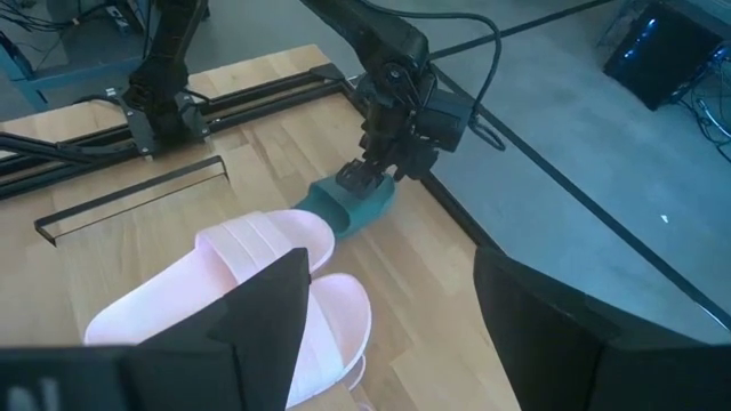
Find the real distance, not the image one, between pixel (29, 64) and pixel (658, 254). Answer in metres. Around 3.01 meters, point to point.
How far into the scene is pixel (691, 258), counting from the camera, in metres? I'd estimate 1.74 meters.
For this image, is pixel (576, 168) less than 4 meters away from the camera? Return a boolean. true
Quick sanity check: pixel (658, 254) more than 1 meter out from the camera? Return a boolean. true
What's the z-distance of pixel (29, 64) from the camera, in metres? Around 1.64 meters.
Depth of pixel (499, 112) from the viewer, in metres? Maybe 2.24 meters.
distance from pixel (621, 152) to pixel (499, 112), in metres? Somewhere around 0.73 meters.
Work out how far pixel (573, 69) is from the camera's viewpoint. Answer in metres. About 2.64 meters from the camera.
